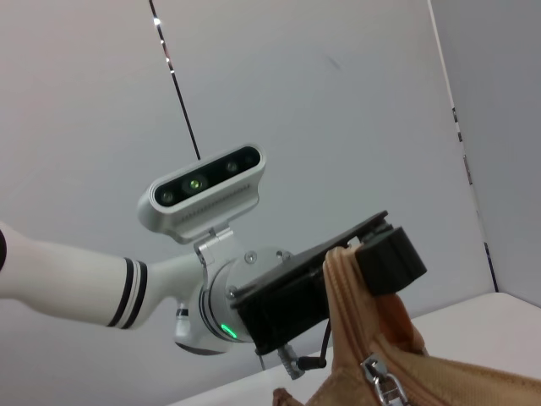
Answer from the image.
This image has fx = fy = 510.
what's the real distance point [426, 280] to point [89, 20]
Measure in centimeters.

64.3 cm.

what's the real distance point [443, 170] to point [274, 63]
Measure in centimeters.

31.7 cm.

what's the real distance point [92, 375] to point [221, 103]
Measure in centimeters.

45.4 cm.

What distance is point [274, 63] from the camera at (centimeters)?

76.6 cm.

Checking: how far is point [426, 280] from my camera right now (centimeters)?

83.7 cm.

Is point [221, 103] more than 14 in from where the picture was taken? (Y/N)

Y.

